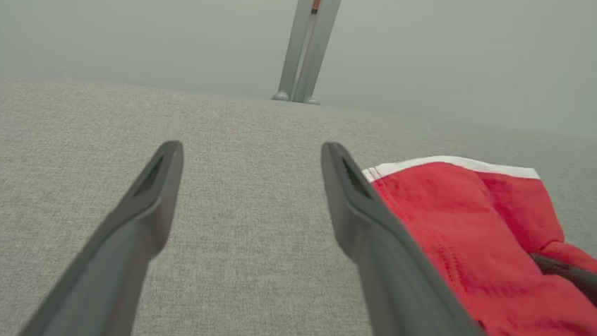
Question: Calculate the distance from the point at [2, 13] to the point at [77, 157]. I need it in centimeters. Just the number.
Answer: 53.2

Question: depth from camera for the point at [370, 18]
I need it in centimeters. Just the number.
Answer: 68.2

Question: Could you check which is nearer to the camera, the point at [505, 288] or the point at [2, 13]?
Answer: point at [505, 288]

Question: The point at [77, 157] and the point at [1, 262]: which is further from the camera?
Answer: point at [77, 157]

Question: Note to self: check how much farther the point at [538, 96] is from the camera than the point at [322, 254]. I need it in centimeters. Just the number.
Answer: 64.2

